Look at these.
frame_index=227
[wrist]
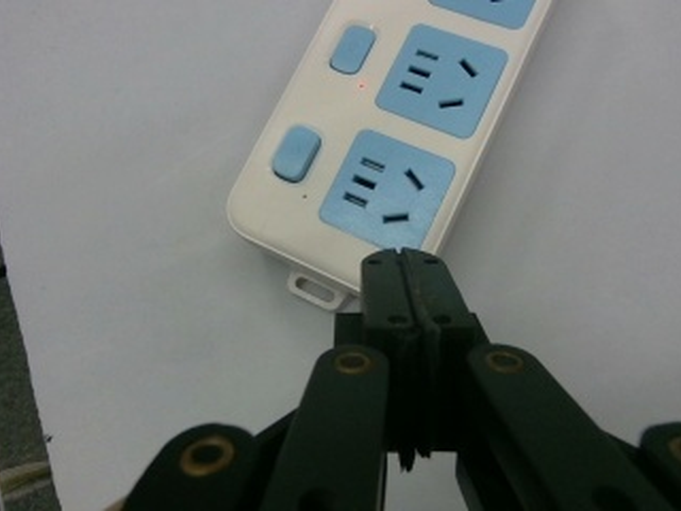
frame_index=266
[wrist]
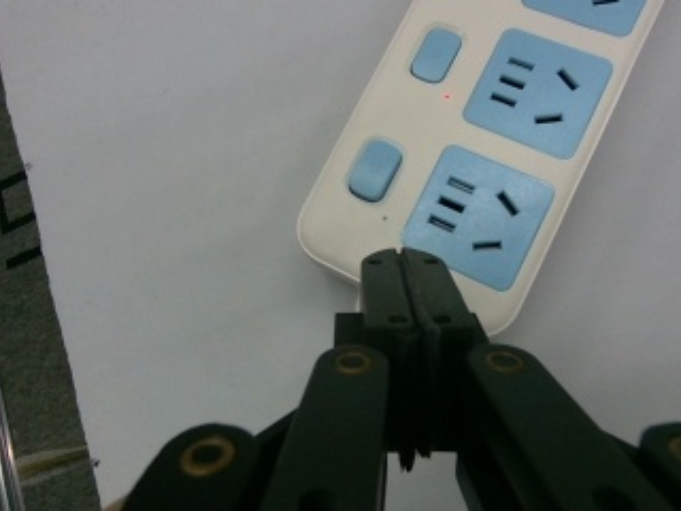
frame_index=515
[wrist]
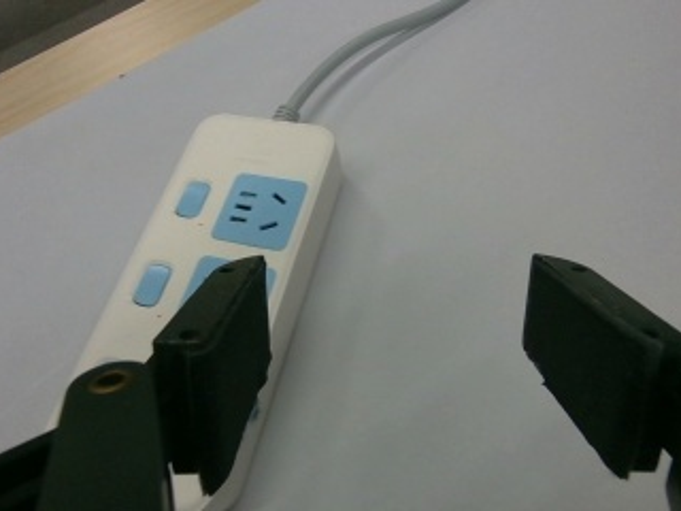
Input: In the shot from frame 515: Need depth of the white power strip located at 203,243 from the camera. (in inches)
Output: 7.7 inches.
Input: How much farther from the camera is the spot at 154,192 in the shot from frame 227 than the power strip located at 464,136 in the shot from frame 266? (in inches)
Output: 2.4 inches.
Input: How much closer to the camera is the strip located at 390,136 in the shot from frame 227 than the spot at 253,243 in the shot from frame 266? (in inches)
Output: 1.1 inches.
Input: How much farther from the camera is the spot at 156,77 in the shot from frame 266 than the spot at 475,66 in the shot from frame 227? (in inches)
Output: 2.0 inches.
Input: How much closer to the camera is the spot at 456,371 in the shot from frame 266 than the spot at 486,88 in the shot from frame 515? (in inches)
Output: 6.8 inches.
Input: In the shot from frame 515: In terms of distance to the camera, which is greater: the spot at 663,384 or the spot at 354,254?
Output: The spot at 354,254.
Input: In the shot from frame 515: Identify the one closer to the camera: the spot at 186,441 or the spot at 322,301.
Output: The spot at 186,441.
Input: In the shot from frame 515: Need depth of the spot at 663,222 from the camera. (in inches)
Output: 7.9 inches.
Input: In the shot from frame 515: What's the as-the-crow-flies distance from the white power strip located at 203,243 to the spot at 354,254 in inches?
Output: 2.6 inches.
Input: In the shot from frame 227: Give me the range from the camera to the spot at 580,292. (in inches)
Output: 6.1 inches.
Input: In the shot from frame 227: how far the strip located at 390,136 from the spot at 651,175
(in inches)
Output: 3.8 inches.
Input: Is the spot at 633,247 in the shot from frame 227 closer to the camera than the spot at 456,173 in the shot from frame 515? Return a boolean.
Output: True
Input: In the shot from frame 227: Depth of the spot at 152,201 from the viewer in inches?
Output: 7.7 inches.
